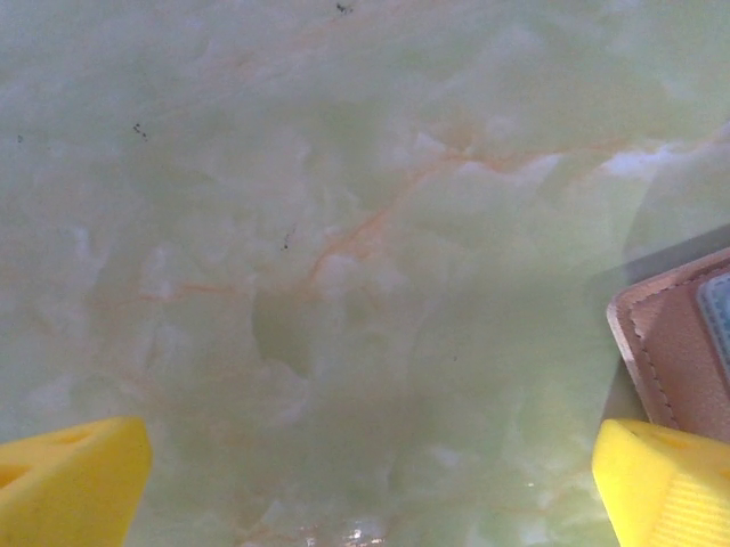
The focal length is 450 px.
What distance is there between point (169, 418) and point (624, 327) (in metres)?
0.101

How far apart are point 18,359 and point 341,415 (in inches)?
3.02

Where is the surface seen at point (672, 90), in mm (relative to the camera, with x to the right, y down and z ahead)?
(64, -38, 93)

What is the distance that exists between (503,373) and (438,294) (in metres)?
0.022

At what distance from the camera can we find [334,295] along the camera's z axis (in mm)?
98

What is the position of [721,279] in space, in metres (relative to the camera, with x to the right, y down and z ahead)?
(0.072, 0.001, 0.089)

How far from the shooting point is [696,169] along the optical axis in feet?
0.303

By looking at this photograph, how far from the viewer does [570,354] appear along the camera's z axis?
94 millimetres

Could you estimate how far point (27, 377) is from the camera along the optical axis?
103 mm

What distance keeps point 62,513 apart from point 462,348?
0.251ft

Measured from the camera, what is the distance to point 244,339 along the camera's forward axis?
100mm

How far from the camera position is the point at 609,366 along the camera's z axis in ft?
0.307

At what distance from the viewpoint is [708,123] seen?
0.092 metres

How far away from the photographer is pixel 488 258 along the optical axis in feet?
0.313

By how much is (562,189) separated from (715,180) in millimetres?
31

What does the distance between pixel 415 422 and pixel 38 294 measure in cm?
9.1

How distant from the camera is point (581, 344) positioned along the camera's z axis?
0.308 ft

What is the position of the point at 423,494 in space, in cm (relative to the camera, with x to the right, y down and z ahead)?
(1.3, 4.8, 9.7)
